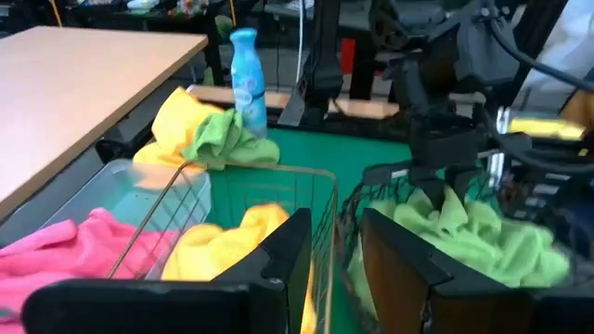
Measured sideways from the fingers, the position of the pink towel near (x=69, y=250) is thirty-one centimetres left.
In the gripper's forward direction, the gap from the tips to the pink towel near (x=69, y=250) measures twenty-three centimetres.
In the gripper's frame, the pink towel near (x=69, y=250) sits relative to its pointing line, up or down, at eighteen centimetres down.
